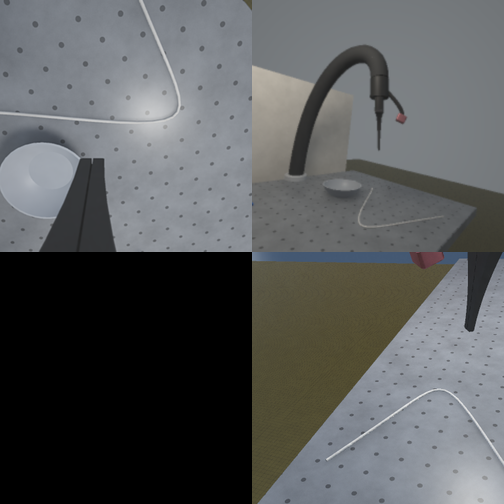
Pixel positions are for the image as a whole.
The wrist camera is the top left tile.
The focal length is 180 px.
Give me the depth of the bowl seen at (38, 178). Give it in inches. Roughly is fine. Depth: 12 inches.
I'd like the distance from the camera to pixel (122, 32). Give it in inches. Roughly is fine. 10 inches or so.
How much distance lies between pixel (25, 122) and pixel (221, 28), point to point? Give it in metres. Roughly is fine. roughly 0.32 metres
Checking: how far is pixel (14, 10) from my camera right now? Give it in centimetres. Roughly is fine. Looks like 22 centimetres.
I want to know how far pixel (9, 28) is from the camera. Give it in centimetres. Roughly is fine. Close to 22 centimetres.
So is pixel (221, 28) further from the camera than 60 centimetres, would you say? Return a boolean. false
